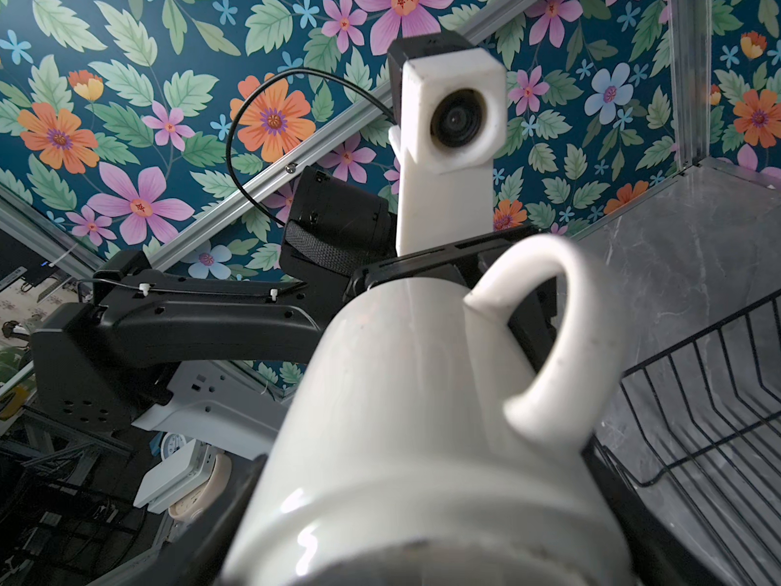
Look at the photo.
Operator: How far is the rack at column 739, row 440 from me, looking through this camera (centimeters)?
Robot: Approx. 33.9 centimetres.
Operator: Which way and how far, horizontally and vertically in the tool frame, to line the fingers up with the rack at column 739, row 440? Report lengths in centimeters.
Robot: Right: 33.0 centimetres, then down: 19.8 centimetres.
